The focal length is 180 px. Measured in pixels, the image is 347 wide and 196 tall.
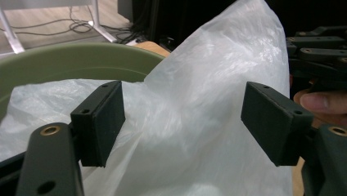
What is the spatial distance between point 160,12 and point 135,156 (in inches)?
61.57

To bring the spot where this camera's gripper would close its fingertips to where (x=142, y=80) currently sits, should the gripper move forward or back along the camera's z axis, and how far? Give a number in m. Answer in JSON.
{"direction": "forward", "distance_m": 0.128}

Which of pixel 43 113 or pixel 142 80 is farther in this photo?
pixel 142 80

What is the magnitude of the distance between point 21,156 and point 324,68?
0.600ft

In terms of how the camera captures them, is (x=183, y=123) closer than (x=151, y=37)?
Yes

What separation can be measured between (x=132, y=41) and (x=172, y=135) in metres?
1.873

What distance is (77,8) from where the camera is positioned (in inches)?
84.65

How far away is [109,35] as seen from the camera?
1824 mm

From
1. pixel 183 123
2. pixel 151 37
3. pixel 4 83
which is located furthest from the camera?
pixel 151 37

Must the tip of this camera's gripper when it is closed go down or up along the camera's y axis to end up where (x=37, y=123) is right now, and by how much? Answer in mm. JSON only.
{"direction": "down", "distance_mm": 24}

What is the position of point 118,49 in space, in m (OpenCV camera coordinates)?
(-0.068, -0.060, 0.217)

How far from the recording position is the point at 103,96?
0.282 ft

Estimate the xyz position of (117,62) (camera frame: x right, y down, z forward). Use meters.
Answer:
(-0.072, -0.046, 0.227)

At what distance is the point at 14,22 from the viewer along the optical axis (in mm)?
1688

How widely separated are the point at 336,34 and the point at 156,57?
0.580 ft

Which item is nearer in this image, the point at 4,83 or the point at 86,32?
the point at 4,83

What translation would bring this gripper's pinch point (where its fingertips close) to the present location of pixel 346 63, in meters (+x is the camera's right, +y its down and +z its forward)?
(0.112, -0.019, 0.011)

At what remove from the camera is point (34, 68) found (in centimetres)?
18.1

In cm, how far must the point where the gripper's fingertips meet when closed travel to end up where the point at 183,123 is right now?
2.4

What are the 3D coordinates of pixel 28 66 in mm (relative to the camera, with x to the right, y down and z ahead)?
(-144, -32, 176)

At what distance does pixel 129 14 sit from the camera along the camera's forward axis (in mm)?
1779

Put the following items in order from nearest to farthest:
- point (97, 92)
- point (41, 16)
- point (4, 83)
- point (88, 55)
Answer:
point (97, 92), point (4, 83), point (88, 55), point (41, 16)

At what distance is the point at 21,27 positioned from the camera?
5.410 ft

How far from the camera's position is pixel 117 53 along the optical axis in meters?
0.220

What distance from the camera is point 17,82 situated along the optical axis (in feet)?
0.565

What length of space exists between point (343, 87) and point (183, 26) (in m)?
1.576

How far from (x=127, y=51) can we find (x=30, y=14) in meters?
2.311
